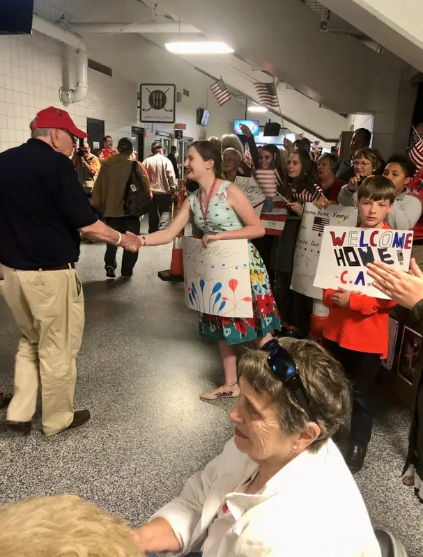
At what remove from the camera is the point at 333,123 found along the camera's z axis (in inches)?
469

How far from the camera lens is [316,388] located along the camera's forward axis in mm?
983

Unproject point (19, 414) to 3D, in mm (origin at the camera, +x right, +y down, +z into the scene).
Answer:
(-1044, 739, 2383)

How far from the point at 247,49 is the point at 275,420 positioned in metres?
5.17

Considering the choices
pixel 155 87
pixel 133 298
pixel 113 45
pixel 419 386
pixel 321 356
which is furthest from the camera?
pixel 113 45

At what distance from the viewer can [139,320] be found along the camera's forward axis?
4.18 m

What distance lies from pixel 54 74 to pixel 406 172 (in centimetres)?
685

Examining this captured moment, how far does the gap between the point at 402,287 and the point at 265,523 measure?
726 mm

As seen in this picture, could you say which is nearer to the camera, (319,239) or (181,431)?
(181,431)

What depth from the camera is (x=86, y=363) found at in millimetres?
3287

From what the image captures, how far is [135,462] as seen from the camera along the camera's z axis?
2.22 meters

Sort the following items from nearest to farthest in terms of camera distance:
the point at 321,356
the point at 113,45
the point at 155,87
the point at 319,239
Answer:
the point at 321,356
the point at 319,239
the point at 155,87
the point at 113,45

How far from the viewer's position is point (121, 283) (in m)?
5.43

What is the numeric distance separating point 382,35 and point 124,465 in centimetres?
290

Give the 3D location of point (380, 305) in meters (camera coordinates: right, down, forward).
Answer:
(0.79, 0.13, 2.05)

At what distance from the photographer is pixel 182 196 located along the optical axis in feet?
16.9

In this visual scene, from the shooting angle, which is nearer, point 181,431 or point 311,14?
point 181,431

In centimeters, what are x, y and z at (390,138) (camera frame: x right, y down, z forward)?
(232, -182, 568)

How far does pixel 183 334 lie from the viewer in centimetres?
395

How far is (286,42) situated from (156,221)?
12.5 feet

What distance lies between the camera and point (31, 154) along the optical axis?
6.92 feet

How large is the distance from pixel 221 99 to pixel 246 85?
719 cm

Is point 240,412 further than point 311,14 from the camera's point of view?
No
